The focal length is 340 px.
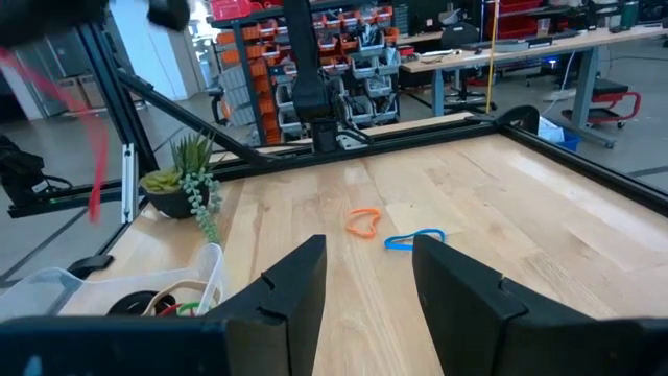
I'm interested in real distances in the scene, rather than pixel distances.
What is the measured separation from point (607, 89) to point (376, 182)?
2873 mm

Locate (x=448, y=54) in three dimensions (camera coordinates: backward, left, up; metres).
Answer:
(-2.332, -0.780, 0.934)

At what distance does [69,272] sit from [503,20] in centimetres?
418.1

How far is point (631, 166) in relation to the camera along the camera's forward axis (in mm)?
2070

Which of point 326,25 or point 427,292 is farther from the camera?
point 326,25

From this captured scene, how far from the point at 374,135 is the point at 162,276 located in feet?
1.634

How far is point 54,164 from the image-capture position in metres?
3.358

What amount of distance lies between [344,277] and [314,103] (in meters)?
0.364

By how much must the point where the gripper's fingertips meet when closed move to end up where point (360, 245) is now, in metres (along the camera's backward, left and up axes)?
(-0.312, -0.021, -0.051)

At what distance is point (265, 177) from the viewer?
662mm

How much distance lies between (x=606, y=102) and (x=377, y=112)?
6.378 feet

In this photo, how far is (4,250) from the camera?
221.7 centimetres

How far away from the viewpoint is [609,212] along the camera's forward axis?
40.8cm

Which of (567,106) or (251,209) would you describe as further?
(567,106)

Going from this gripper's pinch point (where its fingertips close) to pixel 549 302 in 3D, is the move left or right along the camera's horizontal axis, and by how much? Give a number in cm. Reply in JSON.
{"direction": "right", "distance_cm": 3.0}

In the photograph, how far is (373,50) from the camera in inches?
78.96

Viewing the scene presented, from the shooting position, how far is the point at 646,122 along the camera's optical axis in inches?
103.50

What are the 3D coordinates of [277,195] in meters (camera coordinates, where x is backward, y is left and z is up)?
(-0.579, 0.100, -0.010)

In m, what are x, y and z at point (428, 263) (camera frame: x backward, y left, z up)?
(-0.091, -0.025, -0.020)

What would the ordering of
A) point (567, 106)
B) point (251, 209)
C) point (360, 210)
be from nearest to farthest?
point (360, 210) → point (251, 209) → point (567, 106)

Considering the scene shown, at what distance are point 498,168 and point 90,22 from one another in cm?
55.3

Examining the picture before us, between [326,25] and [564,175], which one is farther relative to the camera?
[326,25]

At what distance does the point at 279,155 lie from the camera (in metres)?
0.730

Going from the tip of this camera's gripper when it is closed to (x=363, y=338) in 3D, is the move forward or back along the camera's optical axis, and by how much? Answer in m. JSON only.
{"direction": "forward", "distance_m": 0.188}

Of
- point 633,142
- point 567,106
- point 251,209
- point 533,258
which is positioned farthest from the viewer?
point 567,106

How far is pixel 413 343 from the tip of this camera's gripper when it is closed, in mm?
217

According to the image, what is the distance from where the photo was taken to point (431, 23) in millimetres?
3526
